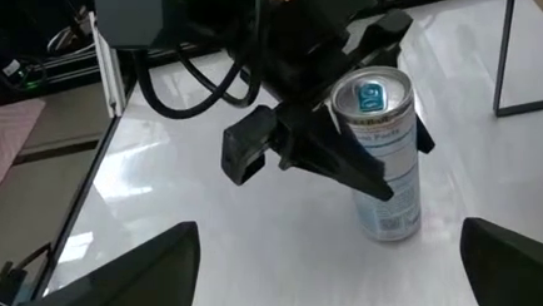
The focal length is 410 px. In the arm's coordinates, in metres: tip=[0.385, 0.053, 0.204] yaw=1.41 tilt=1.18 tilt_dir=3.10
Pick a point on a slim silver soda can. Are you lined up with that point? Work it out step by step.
Slim silver soda can: at (379, 156)
Spot straight below the gripper: below the image
Error right in the image ≈ 0.019 m
Error up in the image ≈ 0.130 m
Image right, in the arm's axes = (cos(yaw), sin(yaw)) = (cos(1.41), sin(1.41)) = (0.160, 0.987)
Image up, in the arm's axes = (-sin(yaw), cos(yaw)) = (-0.987, 0.160)
Move = error right · image right + error up · image up = 0.019 · (0.160, 0.987) + 0.130 · (-0.987, 0.160) = (-0.125, 0.040) m
Target = tip + move = (0.385, 0.053) + (-0.125, 0.040) = (0.260, 0.093) m
Distance to move = √((-0.125)² + 0.040²) = 0.131 m
Lined up (within 0.02 m)? 0.131 ≥ 0.02, so no
